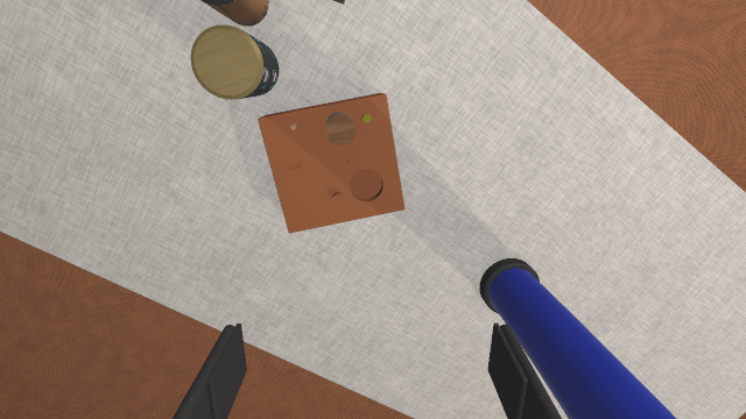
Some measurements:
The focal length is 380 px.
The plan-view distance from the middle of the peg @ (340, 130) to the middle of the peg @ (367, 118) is 3.2 cm.
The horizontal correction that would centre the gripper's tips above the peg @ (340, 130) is 3.0 cm.
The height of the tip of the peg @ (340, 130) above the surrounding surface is 5.1 cm.
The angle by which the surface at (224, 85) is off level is 0°.
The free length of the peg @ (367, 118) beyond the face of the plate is 1.1 cm.
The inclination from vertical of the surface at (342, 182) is 90°.
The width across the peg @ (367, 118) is 1.0 cm.
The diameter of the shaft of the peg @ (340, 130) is 3.1 cm.
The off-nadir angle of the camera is 19°.
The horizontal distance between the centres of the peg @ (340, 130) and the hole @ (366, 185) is 7.9 cm.
